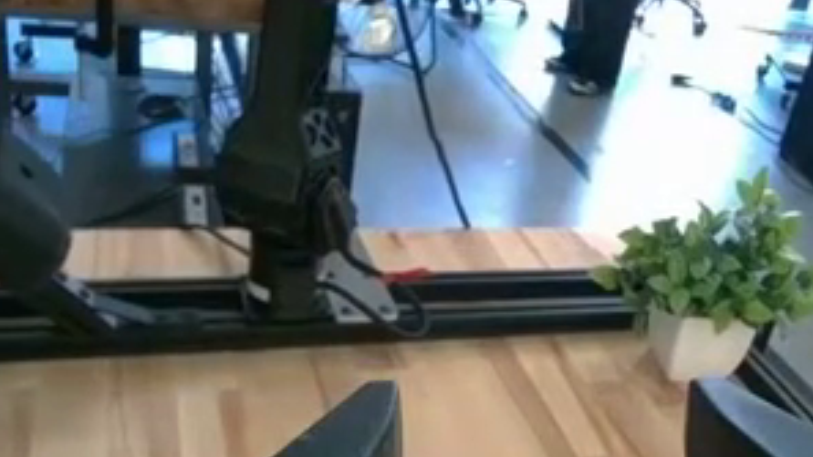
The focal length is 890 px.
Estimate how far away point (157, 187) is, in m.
2.38
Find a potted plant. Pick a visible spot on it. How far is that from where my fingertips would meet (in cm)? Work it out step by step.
Where the fingertips would meet: at (567, 426), depth ≈ 10.9 cm
Potted plant: at (718, 280), depth ≈ 65.6 cm
Forward = object depth − fingertip depth = 65.6 − 10.9 = 54.7 cm
Right of the fingertips ≈ 16.5 cm
Down from the fingertips ≈ -1.4 cm
Distance = √(forward² + right² + down²) = √(54.7² + 16.5² + (-1.4)²) = 57.2 cm
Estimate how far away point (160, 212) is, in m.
2.27
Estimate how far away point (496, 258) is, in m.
0.84
